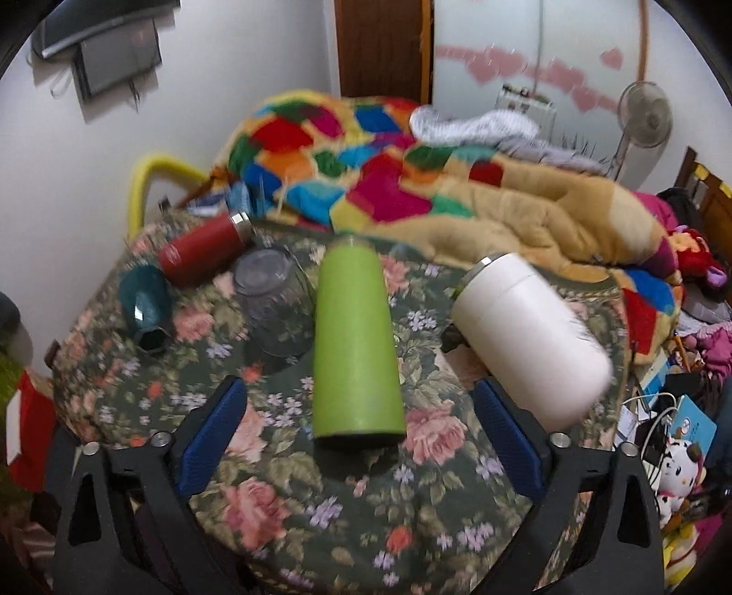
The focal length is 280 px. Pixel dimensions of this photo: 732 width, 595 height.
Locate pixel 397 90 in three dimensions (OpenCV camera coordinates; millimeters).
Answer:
(376, -1954, 2051)

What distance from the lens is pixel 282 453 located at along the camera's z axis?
0.665 ft

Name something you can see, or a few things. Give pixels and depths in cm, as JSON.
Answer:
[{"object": "white cup", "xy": [533, 338], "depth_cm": 16.5}, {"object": "green bottle", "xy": [354, 350], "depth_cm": 19.0}]

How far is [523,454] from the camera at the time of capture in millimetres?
64

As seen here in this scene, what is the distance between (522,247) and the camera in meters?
0.457

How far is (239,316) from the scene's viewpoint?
28.9cm

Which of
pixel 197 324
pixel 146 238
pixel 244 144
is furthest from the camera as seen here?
pixel 244 144

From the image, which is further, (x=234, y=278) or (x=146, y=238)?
(x=146, y=238)

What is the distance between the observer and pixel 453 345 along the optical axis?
0.248m

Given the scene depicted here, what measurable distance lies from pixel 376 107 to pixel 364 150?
0.935ft

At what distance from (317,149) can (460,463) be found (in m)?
0.734

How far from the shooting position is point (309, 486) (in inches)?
7.30

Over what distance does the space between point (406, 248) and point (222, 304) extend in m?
0.290

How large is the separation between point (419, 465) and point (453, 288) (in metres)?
0.179

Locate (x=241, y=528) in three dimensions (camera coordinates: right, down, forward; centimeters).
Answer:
(-9.4, 18.5, 16.2)

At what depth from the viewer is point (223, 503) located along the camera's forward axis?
0.175 meters

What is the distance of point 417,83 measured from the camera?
192.5 cm

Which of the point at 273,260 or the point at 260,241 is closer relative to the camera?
the point at 273,260
